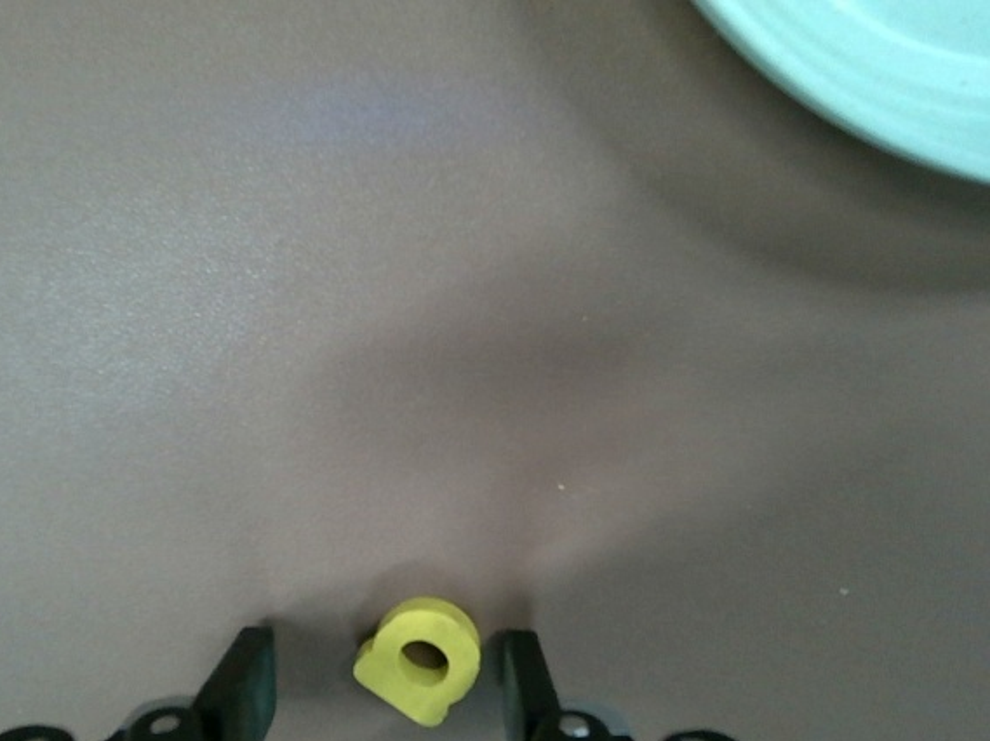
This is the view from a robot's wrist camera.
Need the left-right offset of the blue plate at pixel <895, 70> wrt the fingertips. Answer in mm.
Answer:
right: 94
